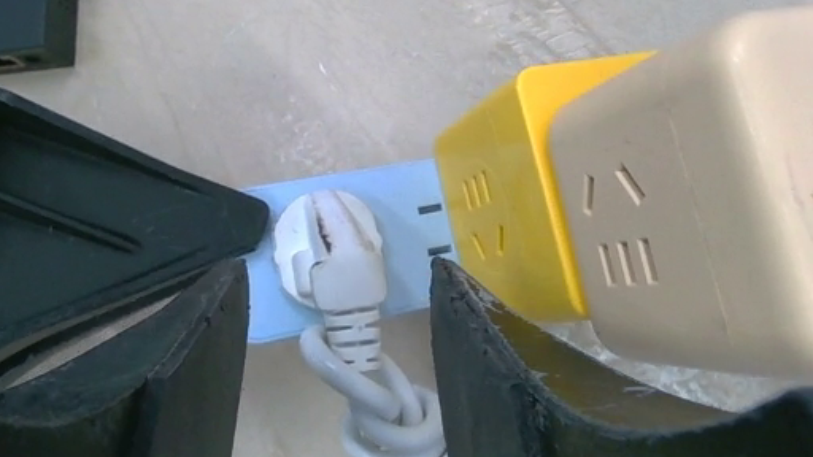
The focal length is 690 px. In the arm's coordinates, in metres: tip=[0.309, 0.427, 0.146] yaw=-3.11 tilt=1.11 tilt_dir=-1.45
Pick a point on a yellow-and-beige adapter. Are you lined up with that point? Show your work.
Yellow-and-beige adapter: at (728, 195)
Going straight down, the gripper lands at: (364, 295)
Error right in the image ≈ 0.070 m
Error up in the image ≈ 0.009 m
Image right, in the arm's axes = (cos(yaw), sin(yaw)) = (cos(-3.11), sin(-3.11)) = (-1.000, -0.032)
Image up, in the arm's axes = (-sin(yaw), cos(yaw)) = (0.032, -1.000)
Move = error right * image right + error up * image up = 0.070 * (-1.000, -0.032) + 0.009 * (0.032, -1.000) = (-0.070, -0.011) m
Goal = tip + move = (0.309, 0.427) + (-0.070, -0.011) = (0.239, 0.416) m
Distance to move = sqrt((-0.070)^2 + (-0.011)^2) = 0.071 m
Lined up (within 0.02 m)? 0.071 >= 0.02, so no
